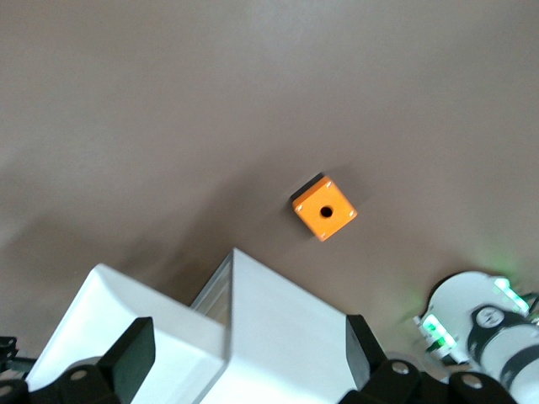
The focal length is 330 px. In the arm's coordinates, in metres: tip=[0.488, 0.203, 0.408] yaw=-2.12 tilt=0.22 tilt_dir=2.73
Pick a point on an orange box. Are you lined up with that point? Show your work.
Orange box: at (324, 209)
Where the gripper would land: (254, 160)
Error right in the picture ≈ 0.112 m
Error up in the picture ≈ -0.074 m
Picture right, in the arm's axes = (cos(yaw), sin(yaw)) = (cos(-2.12), sin(-2.12)) = (-0.522, -0.853)
Picture up, in the arm's axes = (-sin(yaw), cos(yaw)) = (0.853, -0.522)
Move = error right · picture right + error up · picture up = 0.112 · (-0.522, -0.853) + (-0.074) · (0.853, -0.522) = (-0.122, -0.057) m
New position = tip + move = (0.488, 0.203) + (-0.122, -0.057) = (0.366, 0.146) m
Length of the move = √((-0.122)² + (-0.057)²) = 0.135 m
Lined up (within 0.02 m)? 0.135 ≥ 0.02, so no
